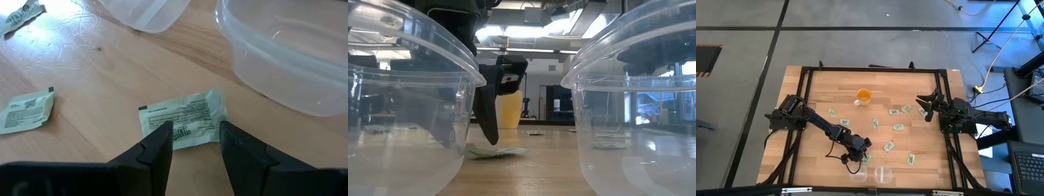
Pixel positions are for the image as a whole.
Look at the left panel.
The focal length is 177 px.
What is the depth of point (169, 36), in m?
0.149
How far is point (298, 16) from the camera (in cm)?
12.7
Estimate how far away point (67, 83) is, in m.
0.159
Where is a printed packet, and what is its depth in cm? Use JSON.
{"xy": [182, 118], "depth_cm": 12.1}
